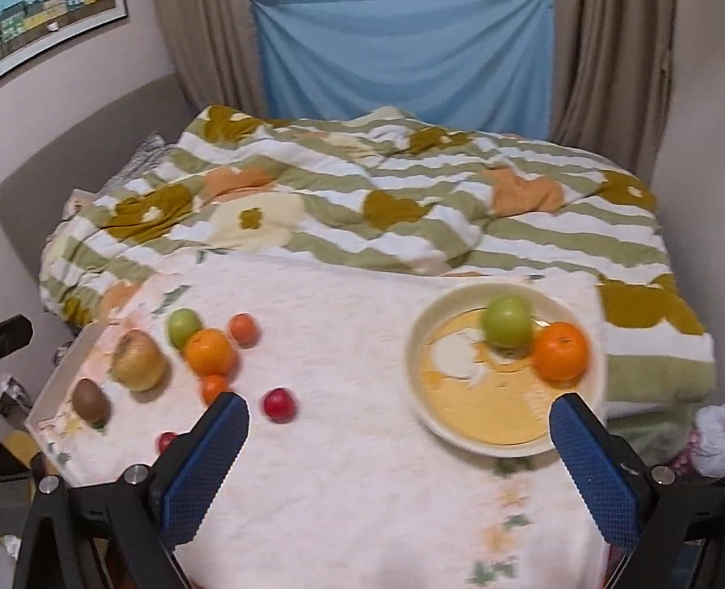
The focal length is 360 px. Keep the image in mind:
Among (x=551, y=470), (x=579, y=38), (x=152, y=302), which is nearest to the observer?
(x=551, y=470)

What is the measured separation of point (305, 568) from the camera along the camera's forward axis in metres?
0.232

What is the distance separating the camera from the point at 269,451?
12.35 inches

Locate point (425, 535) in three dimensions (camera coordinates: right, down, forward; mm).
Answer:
(46, 196, 242)

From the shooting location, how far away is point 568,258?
2.259ft

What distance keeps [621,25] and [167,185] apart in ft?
5.513

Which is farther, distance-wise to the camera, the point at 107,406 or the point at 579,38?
the point at 579,38

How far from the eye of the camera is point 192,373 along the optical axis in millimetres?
390

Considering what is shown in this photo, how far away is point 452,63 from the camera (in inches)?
48.59

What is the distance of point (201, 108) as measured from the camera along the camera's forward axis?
59.29 inches

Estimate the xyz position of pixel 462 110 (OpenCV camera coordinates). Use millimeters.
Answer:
(415, -798, 1368)

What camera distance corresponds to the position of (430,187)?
93.0 cm

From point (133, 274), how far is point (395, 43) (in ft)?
4.311

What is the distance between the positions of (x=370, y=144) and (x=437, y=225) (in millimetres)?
551

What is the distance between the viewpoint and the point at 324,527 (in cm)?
25.8

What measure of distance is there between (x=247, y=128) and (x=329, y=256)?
2.187 feet

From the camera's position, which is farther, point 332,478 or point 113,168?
point 113,168

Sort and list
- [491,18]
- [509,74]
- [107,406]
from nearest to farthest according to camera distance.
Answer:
[107,406] → [491,18] → [509,74]

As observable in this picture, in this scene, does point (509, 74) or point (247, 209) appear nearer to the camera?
point (247, 209)

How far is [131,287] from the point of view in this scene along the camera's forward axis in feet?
2.772

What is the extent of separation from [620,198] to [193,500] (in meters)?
1.110

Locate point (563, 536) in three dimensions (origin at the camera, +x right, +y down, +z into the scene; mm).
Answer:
(159, 199, 210)

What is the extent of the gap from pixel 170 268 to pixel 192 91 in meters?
1.413
